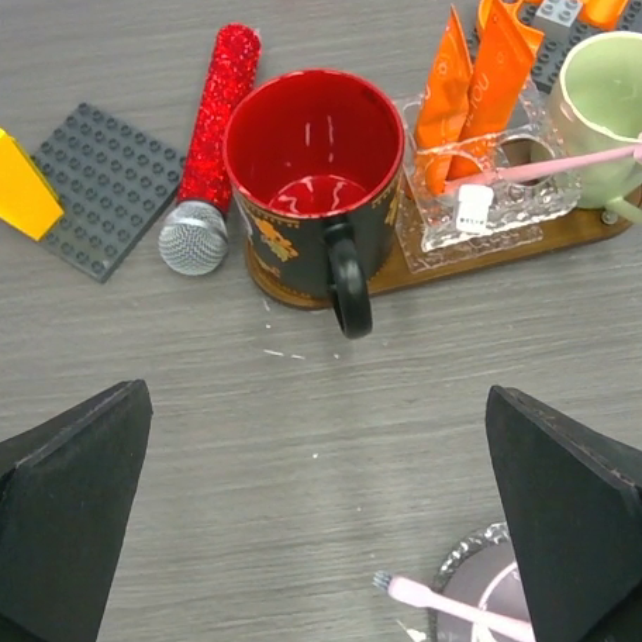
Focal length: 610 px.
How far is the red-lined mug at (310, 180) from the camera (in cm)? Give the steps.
Actual size ≈ 14.1 cm
Edge pixels: (298, 293), (322, 69)
Size in the image = √((322 - 298)² + (293 - 69)²) = 225 px
Depth = focal length × actual size / size in the image = 610 × 14.1 / 225 = 38.2 cm
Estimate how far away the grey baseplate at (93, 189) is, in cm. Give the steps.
Actual size ≈ 12.4 cm
Edge pixels: (53, 250), (134, 129)
Size in the image = √((134 - 53)² + (250 - 129)²) = 146 px
Depth = focal length × actual size / size in the image = 610 × 12.4 / 146 = 51.8 cm
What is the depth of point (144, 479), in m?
0.41
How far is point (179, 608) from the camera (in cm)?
38.3
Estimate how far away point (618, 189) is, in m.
0.41
